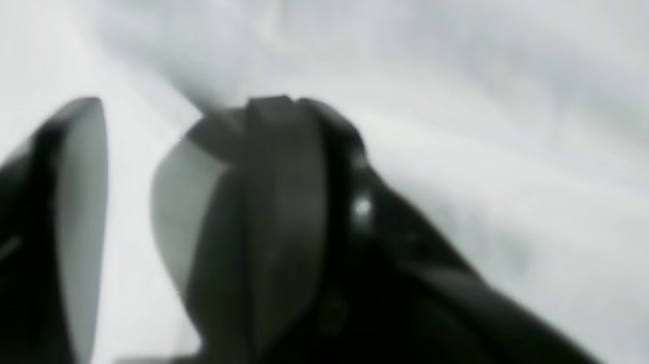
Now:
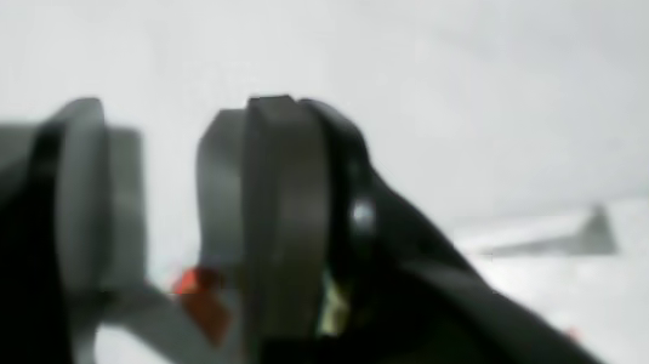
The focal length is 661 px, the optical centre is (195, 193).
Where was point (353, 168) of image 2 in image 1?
on the gripper
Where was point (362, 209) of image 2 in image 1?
on the gripper
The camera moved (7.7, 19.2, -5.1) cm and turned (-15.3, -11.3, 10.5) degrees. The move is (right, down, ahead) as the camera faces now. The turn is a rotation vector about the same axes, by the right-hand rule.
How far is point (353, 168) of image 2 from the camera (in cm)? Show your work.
Same point in image 1: it moves with the camera, so can't triangulate
Depth by eye ≈ 8.7 cm
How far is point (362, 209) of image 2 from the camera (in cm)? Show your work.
Same point in image 1: it moves with the camera, so can't triangulate
Depth by eye ≈ 8.5 cm
